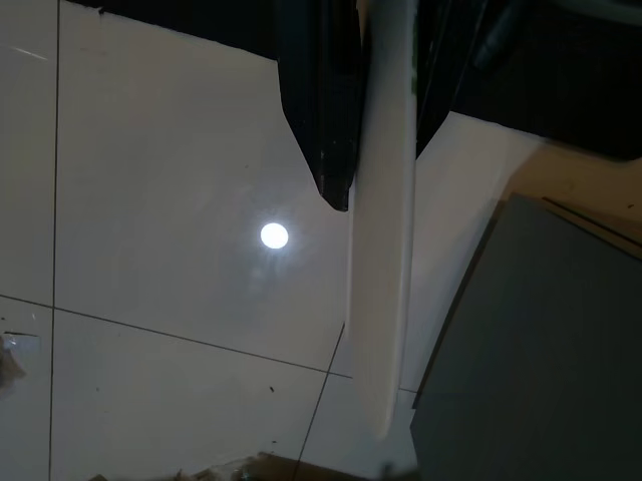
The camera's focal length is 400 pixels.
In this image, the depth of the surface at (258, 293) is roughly 60.8 cm.
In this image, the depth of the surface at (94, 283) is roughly 61.1 cm.
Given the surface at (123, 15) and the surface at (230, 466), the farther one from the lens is the surface at (230, 466).
